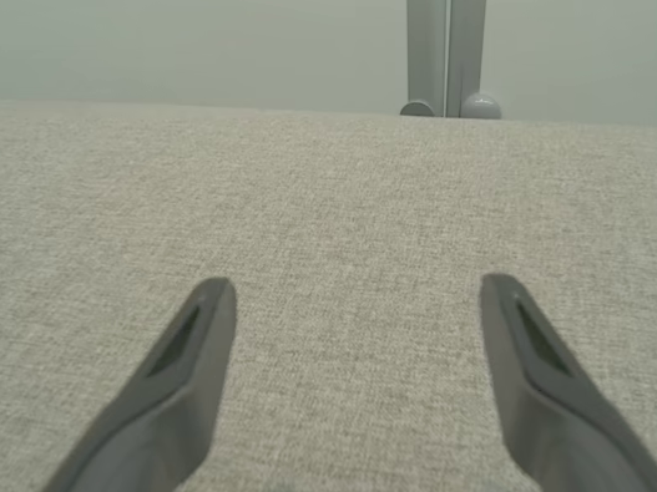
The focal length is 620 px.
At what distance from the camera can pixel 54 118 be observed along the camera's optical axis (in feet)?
1.057

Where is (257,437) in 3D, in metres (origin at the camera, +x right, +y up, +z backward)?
(-0.017, -0.046, -0.146)

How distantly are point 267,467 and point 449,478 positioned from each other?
4.1 cm

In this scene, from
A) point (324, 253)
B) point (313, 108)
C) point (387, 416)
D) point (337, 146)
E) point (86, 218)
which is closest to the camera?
point (387, 416)

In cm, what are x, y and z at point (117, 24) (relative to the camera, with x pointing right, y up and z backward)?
(-19.9, 21.0, -58.0)

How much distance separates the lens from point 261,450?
0.143 m

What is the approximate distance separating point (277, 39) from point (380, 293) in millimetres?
416

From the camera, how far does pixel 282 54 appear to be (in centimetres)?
54.9

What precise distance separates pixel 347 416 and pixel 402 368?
21 mm

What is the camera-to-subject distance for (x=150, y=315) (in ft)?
0.596

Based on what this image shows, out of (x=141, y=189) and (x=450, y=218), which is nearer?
(x=450, y=218)

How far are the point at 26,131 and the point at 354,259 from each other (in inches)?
8.03

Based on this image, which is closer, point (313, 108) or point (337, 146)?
point (337, 146)

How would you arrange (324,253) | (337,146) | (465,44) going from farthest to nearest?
(465,44) → (337,146) → (324,253)

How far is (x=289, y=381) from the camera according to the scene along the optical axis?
0.159 metres

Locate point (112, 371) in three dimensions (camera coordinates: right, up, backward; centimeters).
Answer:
(-5.8, -3.4, -16.5)

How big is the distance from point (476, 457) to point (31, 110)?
11.98 inches

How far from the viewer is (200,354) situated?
9.2 cm

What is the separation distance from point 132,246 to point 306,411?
3.79 inches

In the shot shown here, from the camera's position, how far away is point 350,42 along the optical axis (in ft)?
1.730

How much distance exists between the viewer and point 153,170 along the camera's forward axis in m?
0.260

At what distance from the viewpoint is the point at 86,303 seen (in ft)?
0.620

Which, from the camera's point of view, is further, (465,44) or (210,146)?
(465,44)
